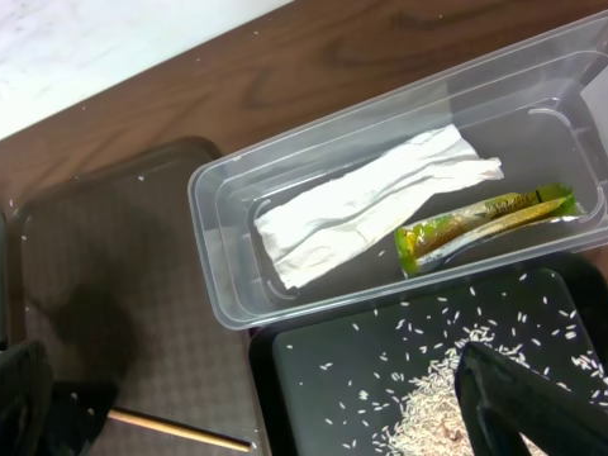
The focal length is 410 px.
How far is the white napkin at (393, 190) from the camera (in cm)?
35.3
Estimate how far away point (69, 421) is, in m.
0.353
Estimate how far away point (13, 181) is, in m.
0.545
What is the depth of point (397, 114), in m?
0.339
